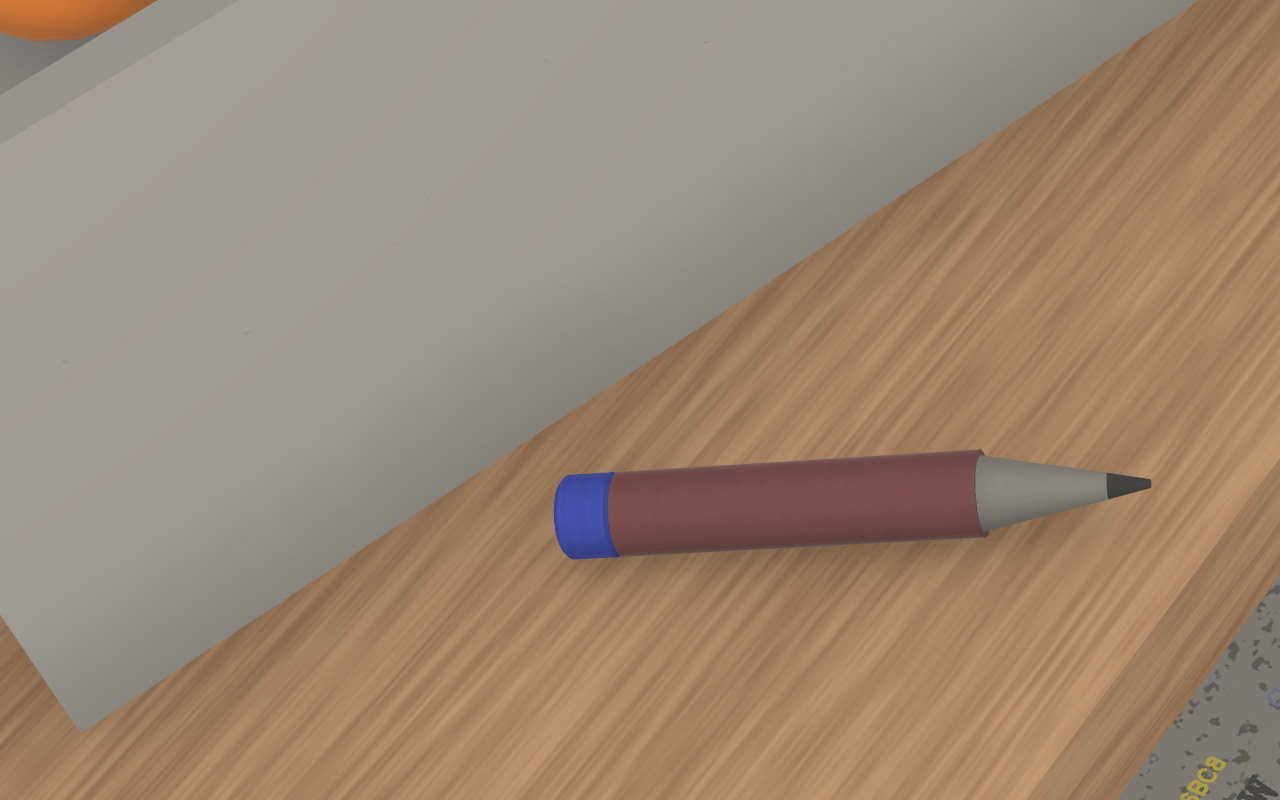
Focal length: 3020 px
point [1173, 130] / the marker at [816, 502] distance ... 12 cm.
point [1173, 130] depth estimate ... 58 cm.
distance from camera to the marker at [816, 502] ... 52 cm.
